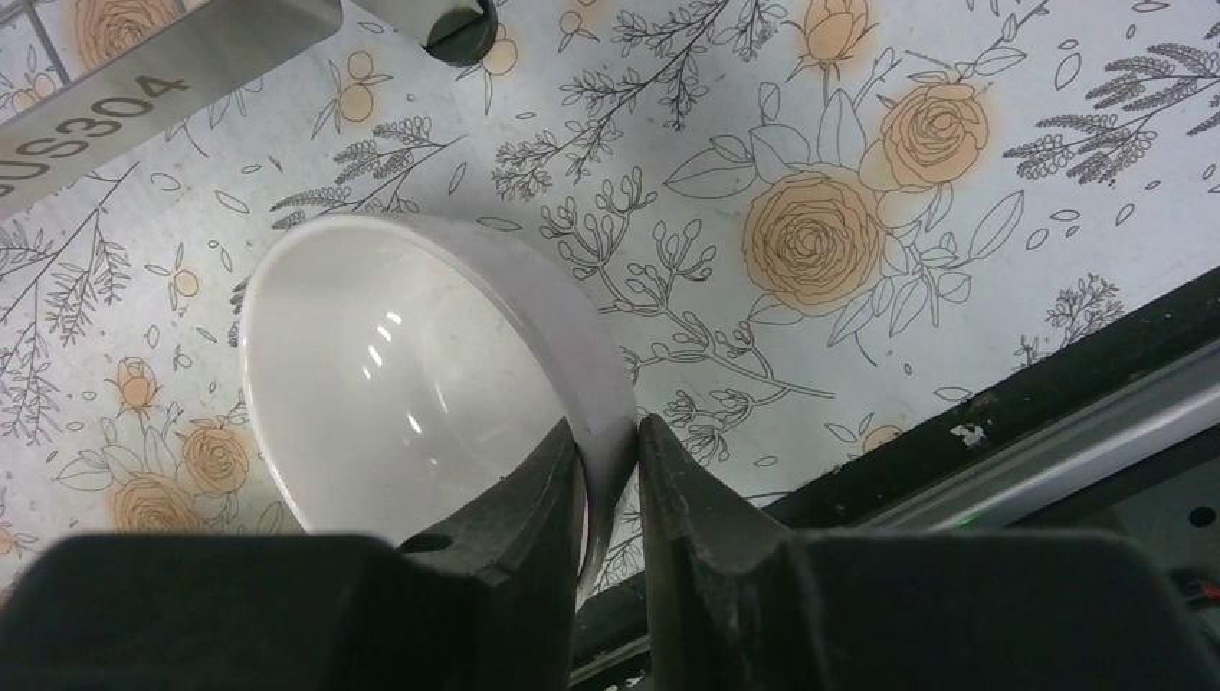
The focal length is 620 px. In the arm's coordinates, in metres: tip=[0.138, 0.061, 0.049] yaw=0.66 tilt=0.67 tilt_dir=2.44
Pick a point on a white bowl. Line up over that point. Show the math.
White bowl: at (425, 349)
Going straight down, the gripper lands at: (612, 429)
Error right in the image: about -0.061 m
Error up in the image: about 0.012 m
Image right, in the arm's axes = (cos(yaw), sin(yaw)) = (cos(0.66), sin(0.66)) = (0.790, 0.613)
Image up, in the arm's axes = (-sin(yaw), cos(yaw)) = (-0.613, 0.790)
Move = error right * image right + error up * image up = -0.061 * (0.790, 0.613) + 0.012 * (-0.613, 0.790) = (-0.056, -0.028) m
Target = tip + move = (0.138, 0.061) + (-0.056, -0.028) = (0.082, 0.033) m
Distance to move = sqrt((-0.056)^2 + (-0.028)^2) = 0.063 m
Lined up to begin with (within 0.02 m)? 0.063 >= 0.02, so no
